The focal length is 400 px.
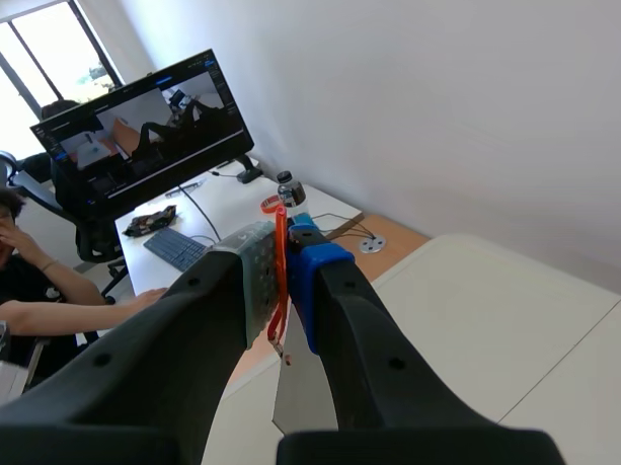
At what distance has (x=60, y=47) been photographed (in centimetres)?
292.6

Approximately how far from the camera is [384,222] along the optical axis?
1.146 metres

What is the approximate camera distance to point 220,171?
1.933 m

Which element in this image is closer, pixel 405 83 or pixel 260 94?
pixel 405 83

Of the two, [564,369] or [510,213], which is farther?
[510,213]

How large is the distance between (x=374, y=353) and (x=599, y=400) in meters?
0.448

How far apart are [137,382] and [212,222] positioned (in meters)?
1.476

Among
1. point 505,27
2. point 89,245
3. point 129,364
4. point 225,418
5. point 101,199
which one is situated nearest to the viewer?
point 129,364

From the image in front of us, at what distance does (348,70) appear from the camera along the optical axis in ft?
3.054

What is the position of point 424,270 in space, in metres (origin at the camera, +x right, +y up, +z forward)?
(0.178, -0.060, 0.613)

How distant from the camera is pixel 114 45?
2717 millimetres

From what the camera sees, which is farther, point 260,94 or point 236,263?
point 260,94

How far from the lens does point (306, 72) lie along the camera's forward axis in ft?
3.574

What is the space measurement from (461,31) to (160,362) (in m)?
0.711

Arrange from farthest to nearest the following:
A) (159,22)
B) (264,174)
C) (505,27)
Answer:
(159,22), (264,174), (505,27)

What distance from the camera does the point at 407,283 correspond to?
0.606 meters

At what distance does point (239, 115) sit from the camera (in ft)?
4.739

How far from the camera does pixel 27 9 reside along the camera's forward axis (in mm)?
2781

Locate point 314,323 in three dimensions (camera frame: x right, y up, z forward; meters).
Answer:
(0.001, -0.025, 0.108)

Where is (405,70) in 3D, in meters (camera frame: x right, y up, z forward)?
(0.189, 0.323, 0.777)

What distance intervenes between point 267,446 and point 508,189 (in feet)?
1.926

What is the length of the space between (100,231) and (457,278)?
8.080 feet

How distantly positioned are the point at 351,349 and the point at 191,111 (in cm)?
143.1
